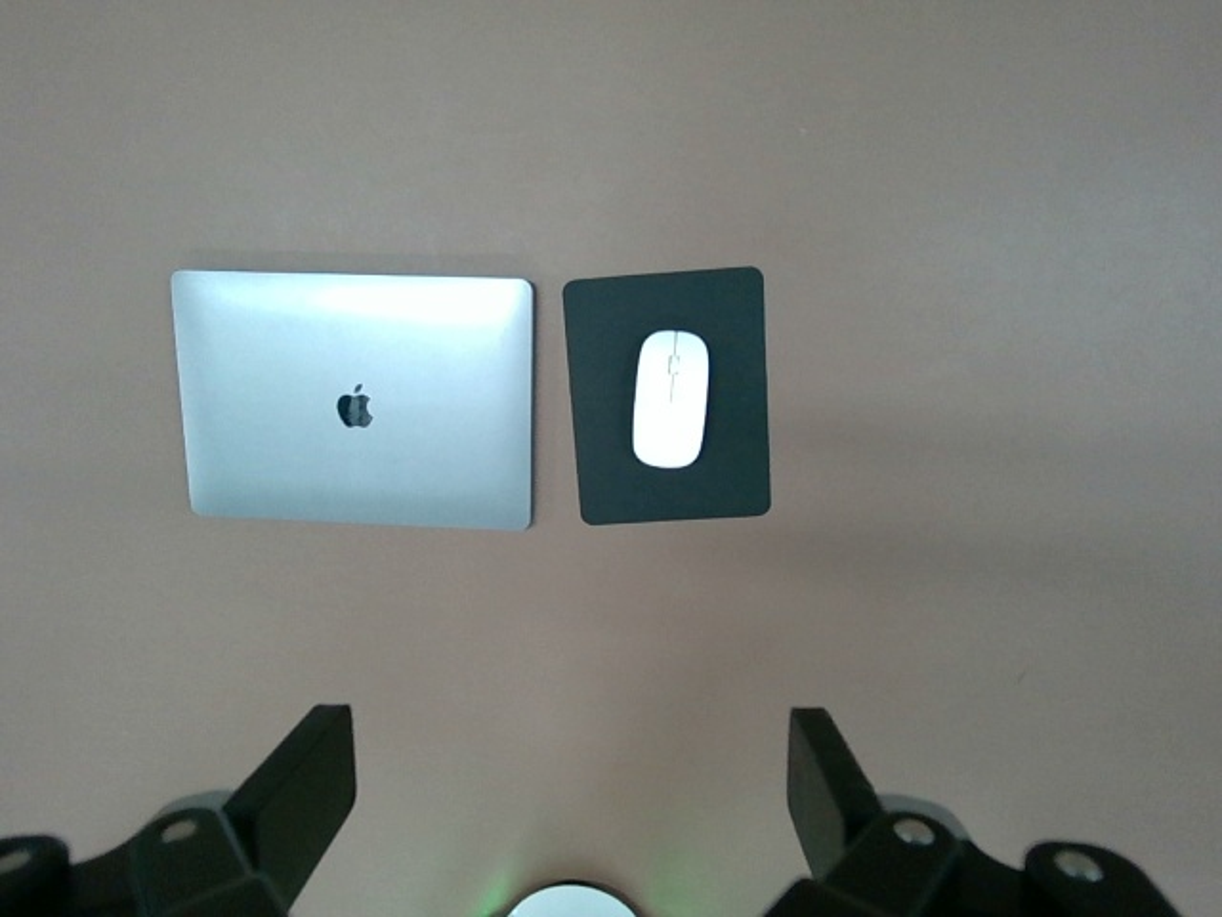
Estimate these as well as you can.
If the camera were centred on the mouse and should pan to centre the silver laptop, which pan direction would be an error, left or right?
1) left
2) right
2
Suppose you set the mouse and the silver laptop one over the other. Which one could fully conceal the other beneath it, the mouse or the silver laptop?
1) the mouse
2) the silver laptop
2
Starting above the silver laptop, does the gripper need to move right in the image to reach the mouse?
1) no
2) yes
2
